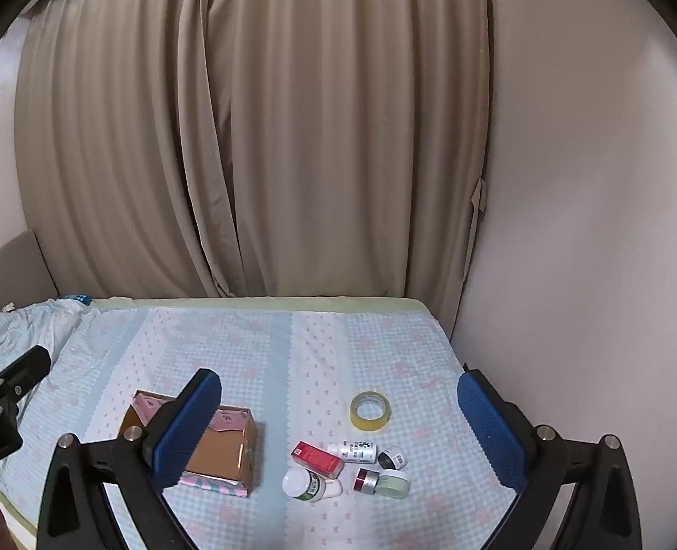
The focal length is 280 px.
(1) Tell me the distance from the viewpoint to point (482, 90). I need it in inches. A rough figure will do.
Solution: Around 23 in.
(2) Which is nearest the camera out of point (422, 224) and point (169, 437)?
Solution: Point (169, 437).
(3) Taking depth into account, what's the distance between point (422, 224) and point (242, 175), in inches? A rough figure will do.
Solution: Around 24 in.
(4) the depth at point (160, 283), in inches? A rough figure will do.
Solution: Around 36 in.
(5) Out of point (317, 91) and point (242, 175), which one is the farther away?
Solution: Point (242, 175).
